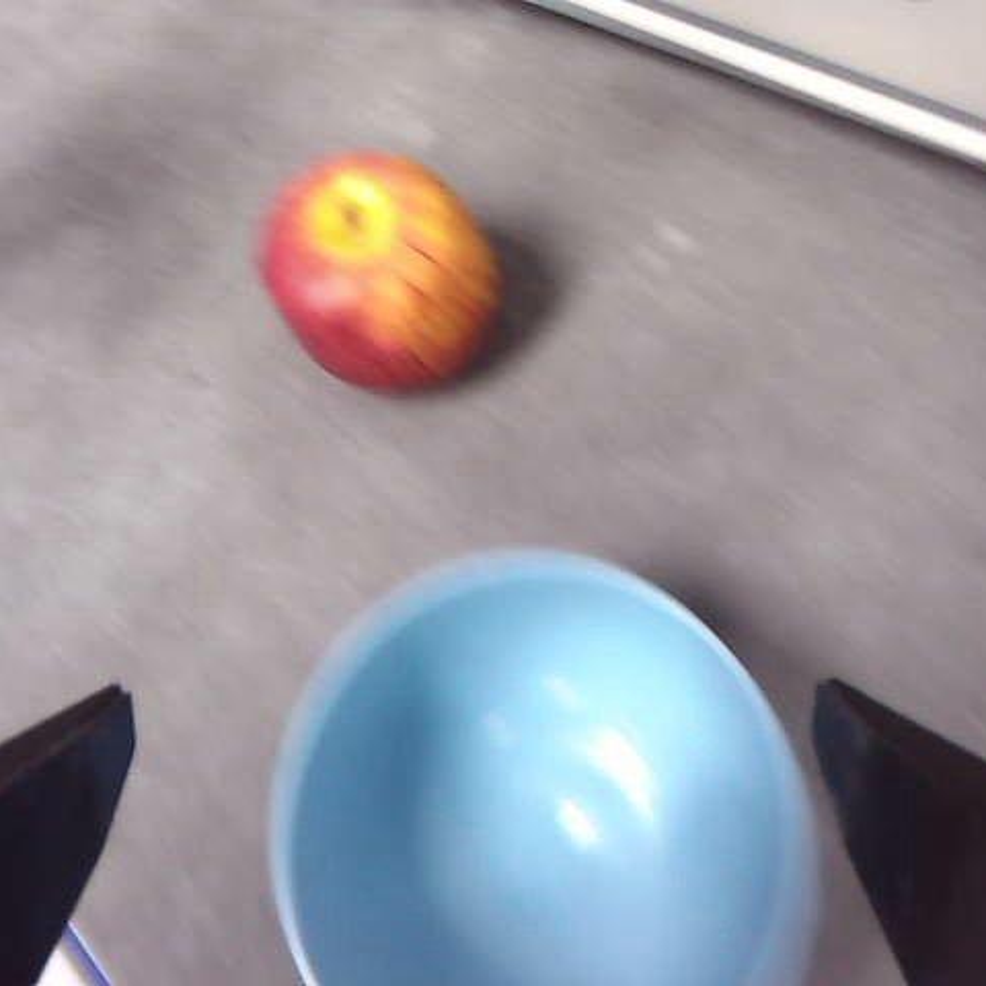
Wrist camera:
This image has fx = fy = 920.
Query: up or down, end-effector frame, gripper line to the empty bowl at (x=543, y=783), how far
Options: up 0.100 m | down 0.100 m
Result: down 0.100 m
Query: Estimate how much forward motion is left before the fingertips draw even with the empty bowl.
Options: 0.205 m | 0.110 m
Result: 0.110 m
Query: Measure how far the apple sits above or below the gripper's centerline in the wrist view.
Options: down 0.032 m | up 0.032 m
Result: up 0.032 m
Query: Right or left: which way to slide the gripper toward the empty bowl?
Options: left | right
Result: right
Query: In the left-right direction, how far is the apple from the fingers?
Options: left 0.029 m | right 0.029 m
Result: left 0.029 m
